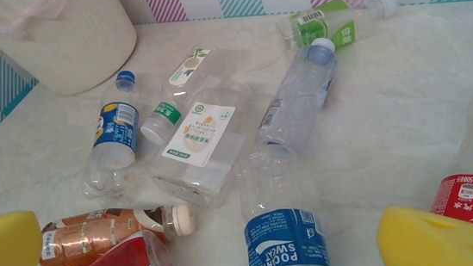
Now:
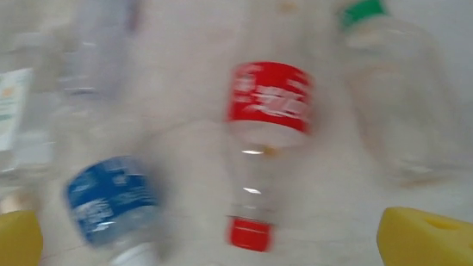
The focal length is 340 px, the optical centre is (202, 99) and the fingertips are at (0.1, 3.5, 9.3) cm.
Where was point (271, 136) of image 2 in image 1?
out of view
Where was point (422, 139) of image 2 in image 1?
out of view
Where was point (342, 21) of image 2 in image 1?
out of view
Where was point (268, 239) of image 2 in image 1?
out of view
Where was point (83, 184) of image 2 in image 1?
[270, 222]
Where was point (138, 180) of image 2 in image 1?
[320, 239]
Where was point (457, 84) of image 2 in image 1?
out of view
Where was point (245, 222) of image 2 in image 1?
out of view
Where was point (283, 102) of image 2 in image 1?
out of view
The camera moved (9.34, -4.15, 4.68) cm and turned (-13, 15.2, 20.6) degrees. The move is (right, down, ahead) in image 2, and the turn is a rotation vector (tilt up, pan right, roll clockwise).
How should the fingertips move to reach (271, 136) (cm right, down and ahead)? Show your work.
Match in image 1: out of view, so can't triangulate
Depth by eye ≈ 23.0 cm
Right of the camera = (x - centre x) * depth / focal length = (271 - 202) * 23.0 / 340 = 4.7 cm
Down from the camera = (y - centre y) * depth / focal length = (136 - 99) * 23.0 / 340 = 2.5 cm
Offset = (right, down, depth) - fingertips = (4.7, 2.5, 23.0) - (0.1, 3.5, 9.3) = (4.6, -1.0, 13.7) cm
Would closing now pinch that exact spot? no
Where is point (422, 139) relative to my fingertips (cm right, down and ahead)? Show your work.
Match in image 1: out of view, so can't triangulate
Depth by eye ≈ 24.4 cm
Right of the camera ≈ 16.0 cm
Down from the camera ≈ 3.0 cm
Offset = (right, down, depth) - fingertips = (16.0, 3.0, 24.4) - (0.1, 3.5, 9.3) = (15.9, -0.5, 15.1) cm
Would closing now pinch that exact spot? no
